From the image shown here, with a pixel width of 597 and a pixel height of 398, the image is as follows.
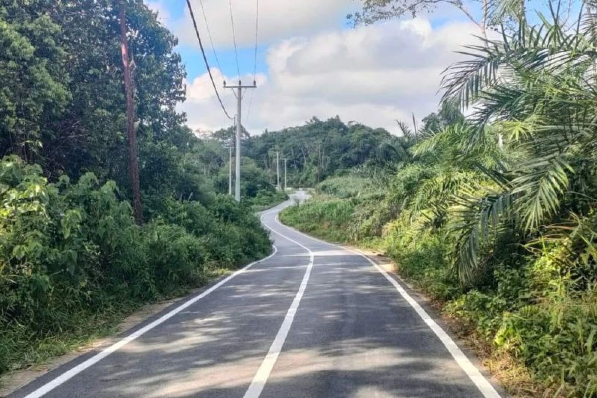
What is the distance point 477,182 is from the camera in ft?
38.9

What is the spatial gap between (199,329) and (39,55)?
911 centimetres

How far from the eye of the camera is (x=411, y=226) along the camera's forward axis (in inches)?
596

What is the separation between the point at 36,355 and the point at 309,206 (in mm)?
58361

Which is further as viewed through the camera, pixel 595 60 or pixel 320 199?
pixel 320 199

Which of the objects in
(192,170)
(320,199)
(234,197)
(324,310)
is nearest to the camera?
(324,310)

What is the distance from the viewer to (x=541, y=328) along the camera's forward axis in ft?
19.3

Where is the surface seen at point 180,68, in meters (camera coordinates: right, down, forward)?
(-4.63, -5.12, 21.09)

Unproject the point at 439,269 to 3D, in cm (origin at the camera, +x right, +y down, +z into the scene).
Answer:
(305, 154, 1162)

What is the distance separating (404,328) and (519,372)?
2550 millimetres

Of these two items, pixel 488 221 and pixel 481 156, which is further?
pixel 481 156

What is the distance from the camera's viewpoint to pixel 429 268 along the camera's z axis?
12602 millimetres

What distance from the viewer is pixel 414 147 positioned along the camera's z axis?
14.9 m

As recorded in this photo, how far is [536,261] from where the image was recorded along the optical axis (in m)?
7.32

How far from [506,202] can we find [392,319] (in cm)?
259

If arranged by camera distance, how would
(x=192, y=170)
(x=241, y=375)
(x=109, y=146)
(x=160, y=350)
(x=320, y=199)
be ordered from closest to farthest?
(x=241, y=375) < (x=160, y=350) < (x=109, y=146) < (x=192, y=170) < (x=320, y=199)

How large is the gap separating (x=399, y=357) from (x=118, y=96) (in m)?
13.3

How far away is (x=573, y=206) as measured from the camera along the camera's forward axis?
293 inches

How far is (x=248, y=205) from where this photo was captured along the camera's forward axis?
32.7 metres

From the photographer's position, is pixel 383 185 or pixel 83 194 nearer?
pixel 83 194

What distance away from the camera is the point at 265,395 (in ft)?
16.3

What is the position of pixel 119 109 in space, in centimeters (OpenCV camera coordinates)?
(-557, -277, 1666)

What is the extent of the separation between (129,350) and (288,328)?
7.54ft
